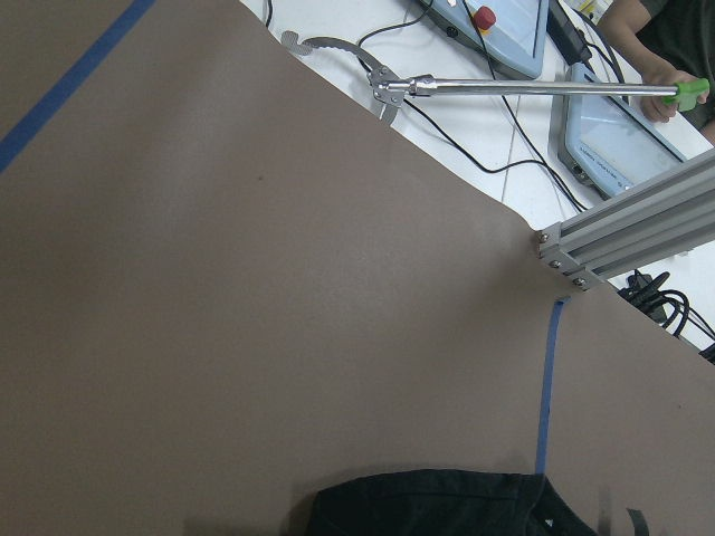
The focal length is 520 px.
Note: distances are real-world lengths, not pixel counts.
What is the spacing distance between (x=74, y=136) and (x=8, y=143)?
32mm

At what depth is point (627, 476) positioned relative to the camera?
434mm

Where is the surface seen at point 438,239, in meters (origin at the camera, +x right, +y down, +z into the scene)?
(0.064, -0.025, 0.412)

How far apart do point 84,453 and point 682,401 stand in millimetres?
531

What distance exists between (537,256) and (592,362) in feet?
0.35

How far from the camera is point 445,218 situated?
42.4 cm

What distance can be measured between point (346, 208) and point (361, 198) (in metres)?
0.02

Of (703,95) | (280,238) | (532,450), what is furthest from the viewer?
(703,95)

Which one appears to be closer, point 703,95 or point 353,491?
point 353,491

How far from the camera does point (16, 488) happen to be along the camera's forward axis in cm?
22.2

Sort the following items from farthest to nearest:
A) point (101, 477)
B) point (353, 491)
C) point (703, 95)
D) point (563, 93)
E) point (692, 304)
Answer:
point (703, 95) → point (692, 304) → point (563, 93) → point (353, 491) → point (101, 477)

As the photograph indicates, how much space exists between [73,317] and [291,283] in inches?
4.84

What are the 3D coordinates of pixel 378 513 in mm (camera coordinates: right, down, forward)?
(12, 141, 302)

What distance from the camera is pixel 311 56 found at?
1.819ft

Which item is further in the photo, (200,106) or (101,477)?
(200,106)

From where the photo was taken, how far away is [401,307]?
36.9cm

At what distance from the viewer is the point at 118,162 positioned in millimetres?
296

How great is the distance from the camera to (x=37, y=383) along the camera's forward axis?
23.9cm

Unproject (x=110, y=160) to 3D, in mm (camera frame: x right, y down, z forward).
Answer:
(-141, -63, 294)

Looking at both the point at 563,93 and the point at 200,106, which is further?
the point at 563,93

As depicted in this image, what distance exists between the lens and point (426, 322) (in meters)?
0.38

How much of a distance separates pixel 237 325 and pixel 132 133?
0.13 m

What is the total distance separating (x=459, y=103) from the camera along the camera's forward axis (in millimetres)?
672
